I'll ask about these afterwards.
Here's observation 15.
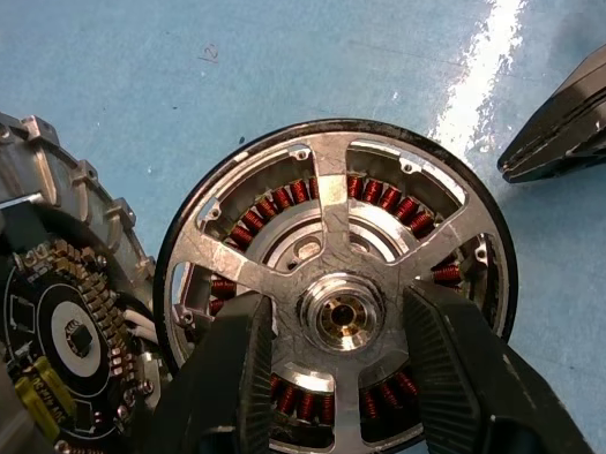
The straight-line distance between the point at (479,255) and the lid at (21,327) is 97mm.
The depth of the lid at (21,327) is 87mm.
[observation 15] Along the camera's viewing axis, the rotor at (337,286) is 95mm out.
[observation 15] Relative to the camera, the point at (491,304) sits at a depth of 105mm.
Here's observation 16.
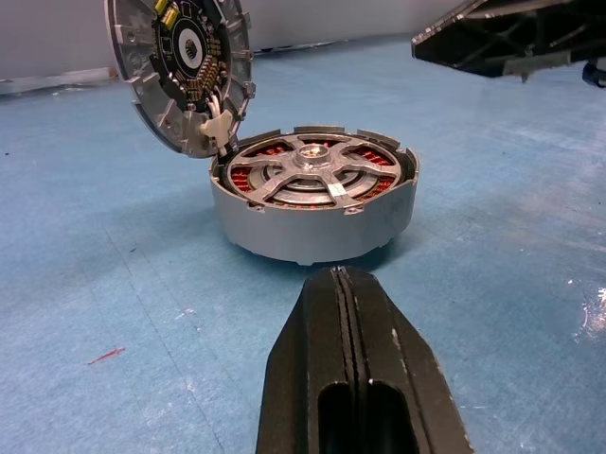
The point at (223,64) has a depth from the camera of 182mm.
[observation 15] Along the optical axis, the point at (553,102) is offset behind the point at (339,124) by 56mm.
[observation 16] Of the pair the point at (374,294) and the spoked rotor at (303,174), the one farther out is the spoked rotor at (303,174).
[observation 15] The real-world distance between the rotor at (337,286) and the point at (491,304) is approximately 38mm.
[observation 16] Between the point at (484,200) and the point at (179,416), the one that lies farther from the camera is the point at (484,200).
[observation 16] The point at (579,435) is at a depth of 102mm.
